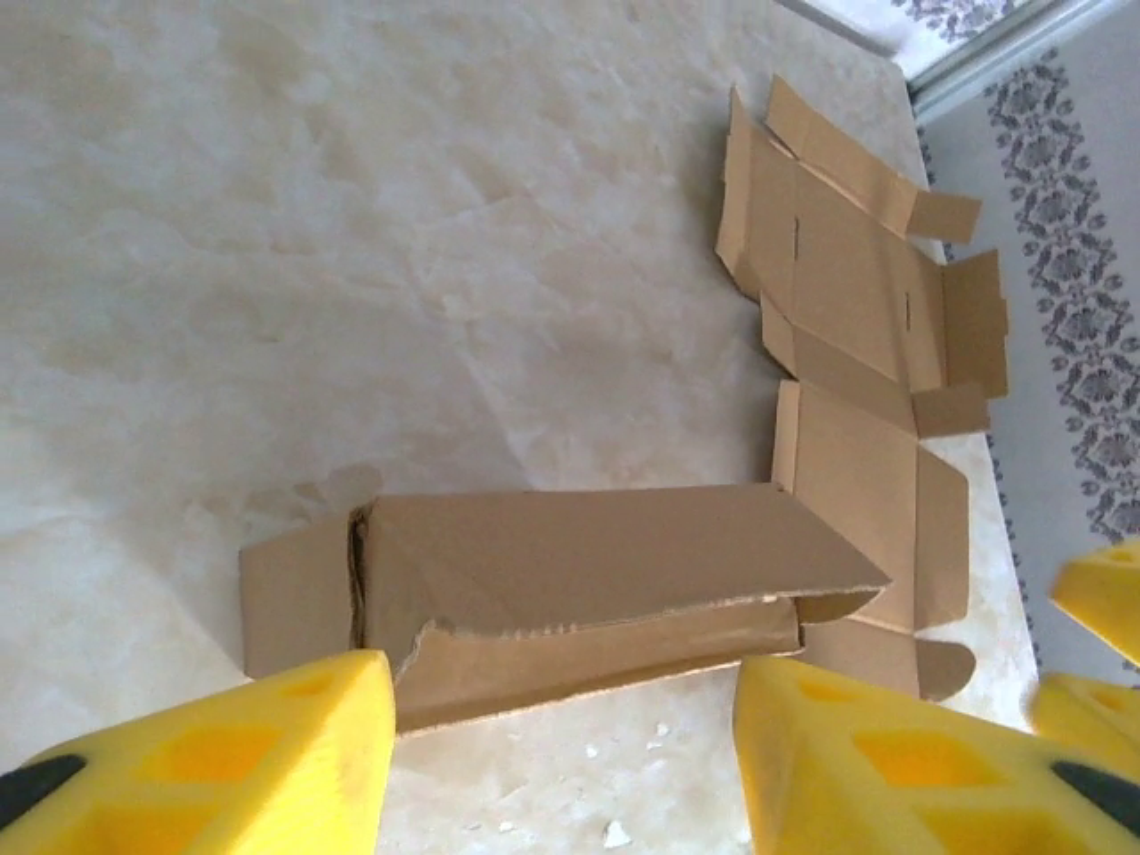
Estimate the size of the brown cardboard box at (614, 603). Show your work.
Physical size ≈ 22.4 cm
Edges: (244, 620), (877, 592)
Size in pixels = √((877 - 244)² + (620 - 592)²) = 634 px
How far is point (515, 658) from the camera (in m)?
0.186
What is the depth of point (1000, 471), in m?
0.697
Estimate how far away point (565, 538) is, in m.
0.176
